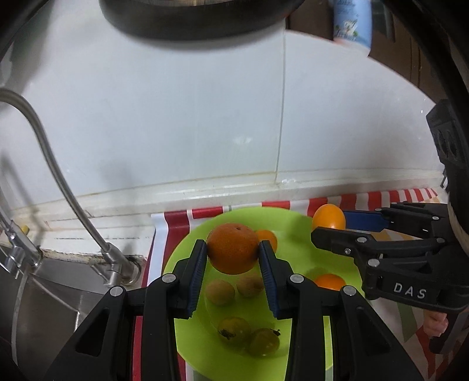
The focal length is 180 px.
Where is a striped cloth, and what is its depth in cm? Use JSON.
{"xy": [166, 224], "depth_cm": 24.0}
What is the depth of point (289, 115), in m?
0.19
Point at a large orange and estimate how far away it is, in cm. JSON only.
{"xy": [232, 243], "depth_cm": 11.2}
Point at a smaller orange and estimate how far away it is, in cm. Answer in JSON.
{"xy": [328, 281], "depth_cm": 13.6}
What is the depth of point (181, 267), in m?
0.09
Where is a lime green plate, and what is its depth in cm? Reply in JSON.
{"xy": [199, 344], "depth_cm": 11.9}
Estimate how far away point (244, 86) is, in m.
0.16
